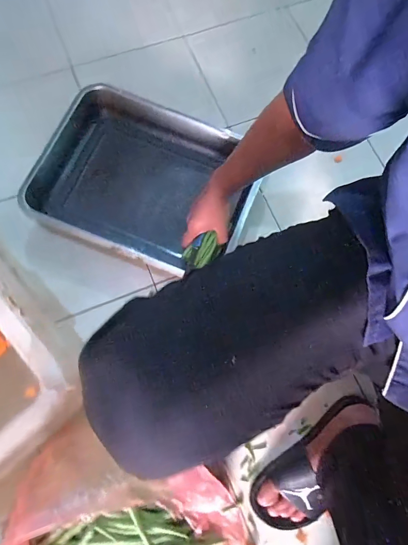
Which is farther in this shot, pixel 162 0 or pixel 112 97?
pixel 162 0

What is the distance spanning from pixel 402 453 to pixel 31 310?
0.604 meters

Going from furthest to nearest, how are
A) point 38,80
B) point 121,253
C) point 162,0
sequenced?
point 162,0 → point 38,80 → point 121,253

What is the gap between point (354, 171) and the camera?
2.447ft

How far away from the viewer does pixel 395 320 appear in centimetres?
31.0

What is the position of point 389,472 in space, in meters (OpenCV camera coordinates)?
(0.255, 0.275, 0.466)

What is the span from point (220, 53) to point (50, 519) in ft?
3.443

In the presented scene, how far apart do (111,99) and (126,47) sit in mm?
712

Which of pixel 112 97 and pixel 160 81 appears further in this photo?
pixel 160 81

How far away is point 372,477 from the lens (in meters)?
0.470

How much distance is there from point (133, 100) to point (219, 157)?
9.03 inches

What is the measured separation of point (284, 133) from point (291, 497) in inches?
22.98

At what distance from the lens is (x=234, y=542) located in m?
0.454

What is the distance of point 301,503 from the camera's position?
575 millimetres

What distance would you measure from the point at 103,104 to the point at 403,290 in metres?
0.707

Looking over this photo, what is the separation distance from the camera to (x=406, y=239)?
0.977 feet

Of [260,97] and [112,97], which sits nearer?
[112,97]

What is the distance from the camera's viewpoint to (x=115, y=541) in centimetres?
46.6

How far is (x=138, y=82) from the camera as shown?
89.4 cm

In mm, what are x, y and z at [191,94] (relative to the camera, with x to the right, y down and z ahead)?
(-34, -495, 945)

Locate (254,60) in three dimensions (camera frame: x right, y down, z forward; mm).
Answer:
(141, -586, 942)

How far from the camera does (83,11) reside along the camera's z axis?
3.702ft

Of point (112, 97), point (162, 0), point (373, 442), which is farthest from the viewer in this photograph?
point (162, 0)
